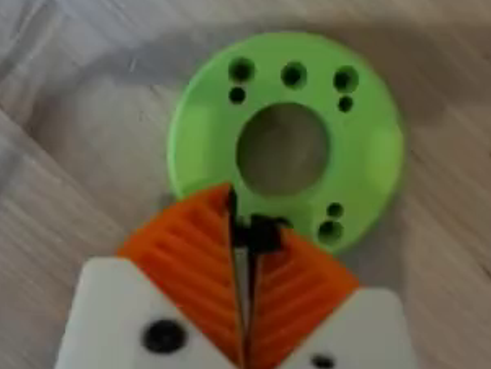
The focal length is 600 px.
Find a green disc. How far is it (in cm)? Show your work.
Position in the image: (284, 67)
Opposite edges: (184, 93), (400, 171)
Apparent span = √((400 - 184)² + (171 - 93)²) = 230 px
Actual span ≈ 8.5 cm
Depth = focal length · actual span / apparent span = 600 · 8.5 / 230 = 22.2 cm
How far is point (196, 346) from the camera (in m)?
0.144
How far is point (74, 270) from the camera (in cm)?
24.4
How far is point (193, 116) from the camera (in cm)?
22.1
